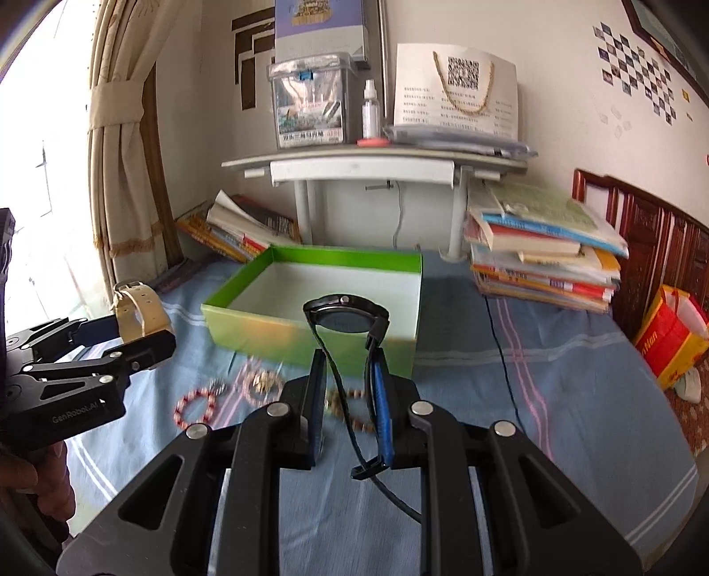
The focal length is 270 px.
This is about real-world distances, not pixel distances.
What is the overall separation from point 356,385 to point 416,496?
0.486ft

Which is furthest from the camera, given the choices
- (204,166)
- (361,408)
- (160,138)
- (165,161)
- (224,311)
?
(204,166)

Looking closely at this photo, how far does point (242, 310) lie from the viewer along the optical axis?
39.6 cm

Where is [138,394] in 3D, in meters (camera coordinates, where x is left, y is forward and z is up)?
(0.289, 0.267, -0.145)

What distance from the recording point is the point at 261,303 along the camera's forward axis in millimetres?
433

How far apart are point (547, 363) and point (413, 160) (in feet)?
1.060

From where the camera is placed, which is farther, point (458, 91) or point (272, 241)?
point (272, 241)

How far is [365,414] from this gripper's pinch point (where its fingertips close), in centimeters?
16.8

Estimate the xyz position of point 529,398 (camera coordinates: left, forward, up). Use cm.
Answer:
(-21.2, 25.3, -13.1)

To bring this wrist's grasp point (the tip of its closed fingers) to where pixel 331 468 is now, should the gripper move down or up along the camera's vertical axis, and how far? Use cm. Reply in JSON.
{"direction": "down", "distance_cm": 13.2}

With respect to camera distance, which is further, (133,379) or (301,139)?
(301,139)

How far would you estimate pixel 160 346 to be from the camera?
136mm

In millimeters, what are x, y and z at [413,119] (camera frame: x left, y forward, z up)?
(-113, 415, 302)

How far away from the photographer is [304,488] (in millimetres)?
195

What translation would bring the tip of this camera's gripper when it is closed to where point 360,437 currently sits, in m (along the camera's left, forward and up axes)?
(-0.009, 0.113, -0.113)

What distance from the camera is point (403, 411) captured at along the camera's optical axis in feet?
0.246

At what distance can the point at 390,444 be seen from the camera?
0.064 metres

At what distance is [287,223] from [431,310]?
0.406m

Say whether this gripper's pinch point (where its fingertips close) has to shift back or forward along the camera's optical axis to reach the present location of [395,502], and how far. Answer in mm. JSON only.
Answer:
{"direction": "forward", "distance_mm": 43}

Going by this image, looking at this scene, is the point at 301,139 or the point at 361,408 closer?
the point at 361,408

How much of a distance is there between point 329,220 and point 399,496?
1.993 feet

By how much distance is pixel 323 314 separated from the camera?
5.01 inches

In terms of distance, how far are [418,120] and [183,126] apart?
0.563 m

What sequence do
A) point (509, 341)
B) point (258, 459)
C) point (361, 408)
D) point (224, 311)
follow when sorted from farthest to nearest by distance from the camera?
point (509, 341)
point (224, 311)
point (361, 408)
point (258, 459)

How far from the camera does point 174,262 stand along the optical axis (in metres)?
0.556

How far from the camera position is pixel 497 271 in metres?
0.440

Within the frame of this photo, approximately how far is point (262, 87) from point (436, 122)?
0.435 meters
